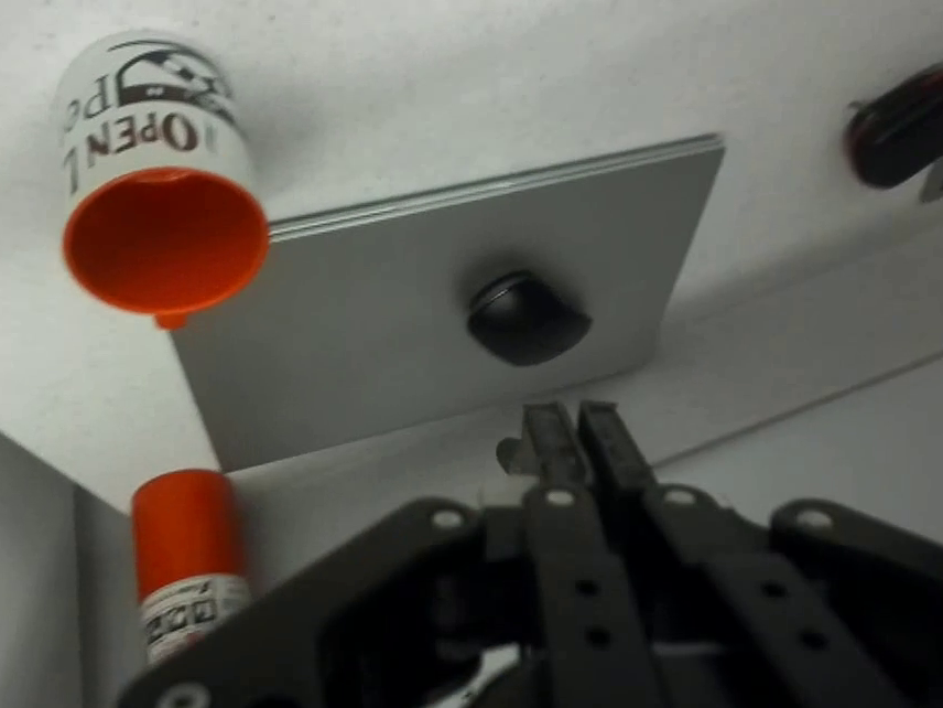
**Question:** what is distance of the cup located at (164,228) to the camera
A rough figure will do.
**Answer:** About 36 centimeters.

**Question:** Measure the width of the cup located at (164,228) from the image. A rough figure will do.
**Answer:** About 7 centimeters, judging by the image.

**Question:** Along its longest axis, how long is the cup located at (164,228)? A rough figure will do.
**Answer:** My estimate is 13 centimeters.

